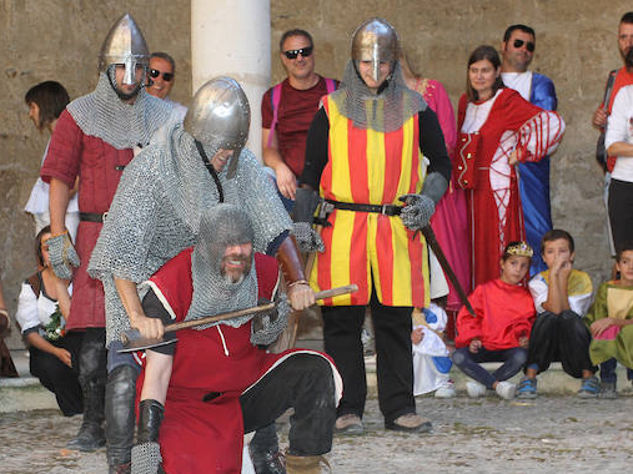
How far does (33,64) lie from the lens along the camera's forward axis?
10.8 m

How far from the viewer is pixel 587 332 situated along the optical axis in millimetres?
7926

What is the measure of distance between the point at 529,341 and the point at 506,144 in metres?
1.22

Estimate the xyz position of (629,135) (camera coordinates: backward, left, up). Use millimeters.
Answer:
(-8662, -1582, 514)

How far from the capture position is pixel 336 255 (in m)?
6.71

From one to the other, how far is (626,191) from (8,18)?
423 cm

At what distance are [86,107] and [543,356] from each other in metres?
2.75

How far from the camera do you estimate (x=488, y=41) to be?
10875 millimetres

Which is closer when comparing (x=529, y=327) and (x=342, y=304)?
(x=342, y=304)

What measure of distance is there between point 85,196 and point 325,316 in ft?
3.59

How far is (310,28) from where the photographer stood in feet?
36.3

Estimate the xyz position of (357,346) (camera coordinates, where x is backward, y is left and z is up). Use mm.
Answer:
(-6788, -164, -435)

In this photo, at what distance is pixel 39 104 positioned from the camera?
8.14 m

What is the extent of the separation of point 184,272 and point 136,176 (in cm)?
43

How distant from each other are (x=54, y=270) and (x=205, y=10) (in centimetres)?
244

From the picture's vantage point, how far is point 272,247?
5468mm

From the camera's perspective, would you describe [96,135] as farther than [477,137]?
No

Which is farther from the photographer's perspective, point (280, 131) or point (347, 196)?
point (280, 131)

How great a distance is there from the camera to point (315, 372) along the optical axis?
5.17 metres

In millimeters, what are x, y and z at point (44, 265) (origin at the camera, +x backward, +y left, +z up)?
(-7762, 1248, -129)

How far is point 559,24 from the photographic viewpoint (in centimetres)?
1070
